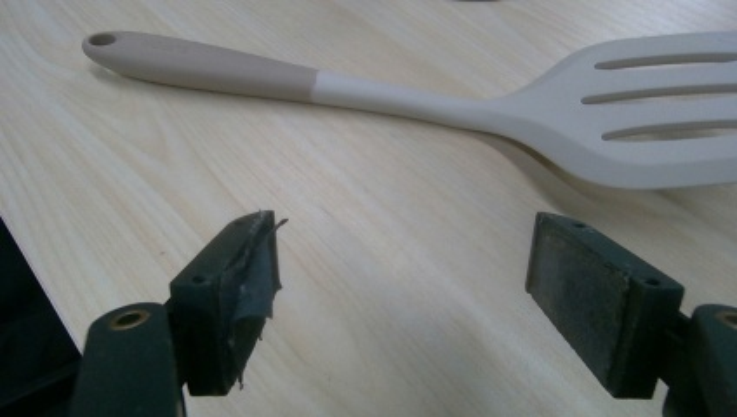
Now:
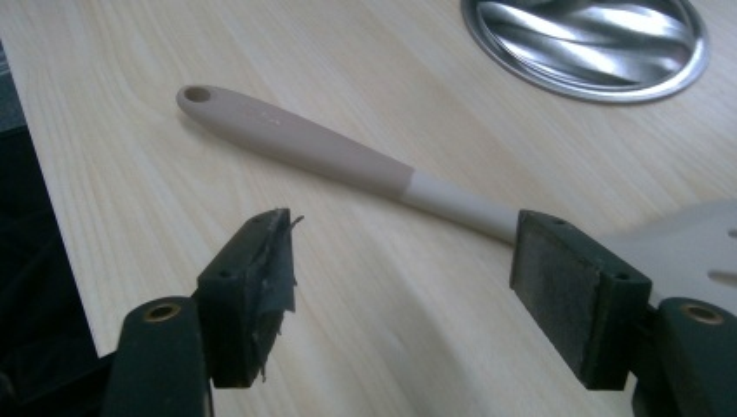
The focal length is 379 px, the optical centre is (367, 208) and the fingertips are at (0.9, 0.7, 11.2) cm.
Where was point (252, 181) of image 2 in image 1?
[172, 112]
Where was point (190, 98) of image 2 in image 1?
[95, 43]
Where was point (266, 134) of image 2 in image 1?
[175, 63]
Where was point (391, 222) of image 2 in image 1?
[307, 122]
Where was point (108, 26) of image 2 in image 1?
[3, 1]
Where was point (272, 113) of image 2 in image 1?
[175, 45]
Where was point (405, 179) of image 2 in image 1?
[312, 80]
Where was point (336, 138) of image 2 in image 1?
[242, 55]
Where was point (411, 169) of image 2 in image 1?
[314, 70]
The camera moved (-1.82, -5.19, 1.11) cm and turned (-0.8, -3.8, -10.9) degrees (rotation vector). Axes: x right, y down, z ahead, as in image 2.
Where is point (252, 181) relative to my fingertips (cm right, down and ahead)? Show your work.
Same point in image 1: (172, 112)
Lens distortion: small
Without the rotation = (172, 112) rotated by (0.8, 3.8, 10.9) degrees = (223, 77)
Shift in y = 77 - 181 = -104 px
Pixels from centre = 77 - 208 = -131 px
Depth = (focal length * move down - pixels from centre * move ahead) / shift = (379 * (-5.19) - (-131) * 1.11) / (-104) = (-1967.01 - (-145.41)) / (-104) = -1821.6 / (-104) = 17.5 cm
Right of the camera = (x - centre x) * depth / focal length = (252 - 367) * 17.5 / 379 = -5.3 cm
Down from the camera = (y - centre y) * depth / focal length = (181 - 208) * 17.5 / 379 = -1.2 cm
Offset = (right, down, depth) - fingertips = (-5.3, -1.2, 17.5) - (0.9, 0.7, 11.2) = (-6.2, -1.9, 6.3) cm
Would closing now pinch that exact spot? no
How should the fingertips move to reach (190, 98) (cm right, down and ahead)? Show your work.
Same point in image 1: (95, 43)
Lens distortion: small
Without the rotation = (95, 43) rotated by (0.8, 3.8, 10.9) degrees = (164, -1)
Shift in y = -1 - 98 = -99 px
Pixels from centre = -1 - 208 = -209 px
Depth = (focal length * move down - pixels from centre * move ahead) / shift = (379 * (-5.19) - (-209) * 1.11) / (-99) = (-1967.01 - (-231.99)) / (-99) = -1735.02 / (-99) = 17.5 cm
Right of the camera = (x - centre x) * depth / focal length = (190 - 367) * 17.5 / 379 = -8.2 cm
Down from the camera = (y - centre y) * depth / focal length = (98 - 208) * 17.5 / 379 = -5.1 cm
Offset = (right, down, depth) - fingertips = (-8.2, -5.1, 17.5) - (0.9, 0.7, 11.2) = (-9.1, -5.8, 6.3) cm
Would closing now pinch that exact spot? no
